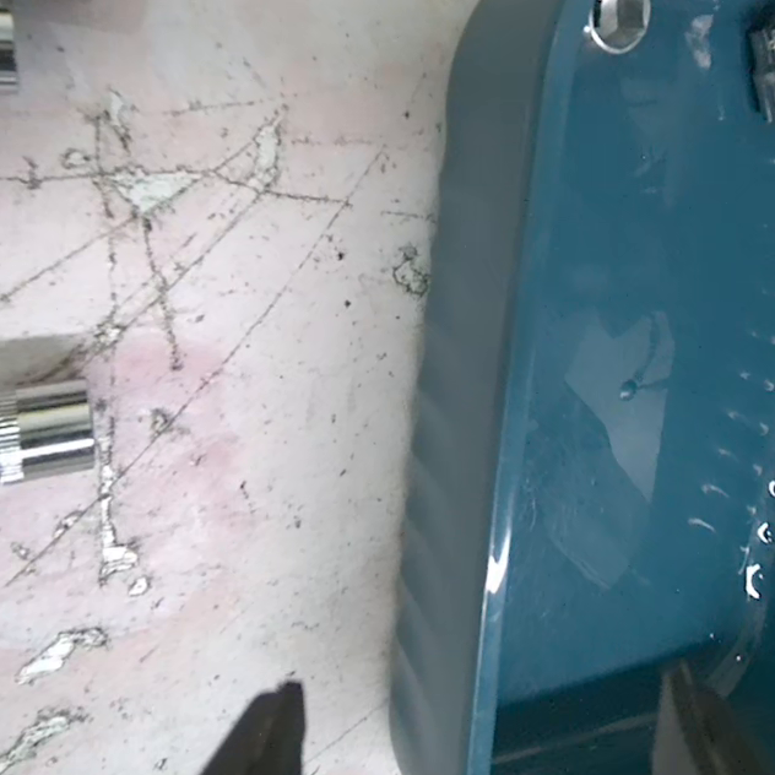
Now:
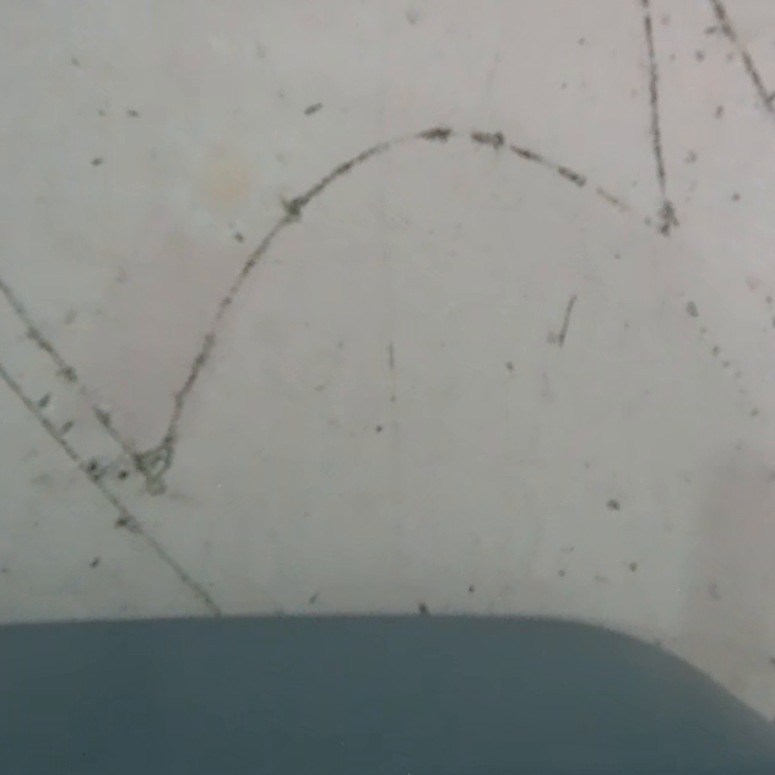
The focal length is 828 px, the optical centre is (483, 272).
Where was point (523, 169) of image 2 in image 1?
out of view
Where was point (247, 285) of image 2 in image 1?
out of view
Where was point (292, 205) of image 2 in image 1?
out of view
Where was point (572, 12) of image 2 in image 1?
out of view
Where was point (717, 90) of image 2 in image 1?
out of view
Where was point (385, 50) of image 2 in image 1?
out of view
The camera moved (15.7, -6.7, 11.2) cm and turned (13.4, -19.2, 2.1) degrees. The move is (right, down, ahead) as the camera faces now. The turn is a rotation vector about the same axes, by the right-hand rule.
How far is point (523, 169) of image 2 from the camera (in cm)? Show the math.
Match in image 1: out of view, so can't triangulate
Depth ≈ 11.0 cm
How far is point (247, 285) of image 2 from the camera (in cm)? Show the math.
Match in image 1: out of view, so can't triangulate
Depth ≈ 10.3 cm
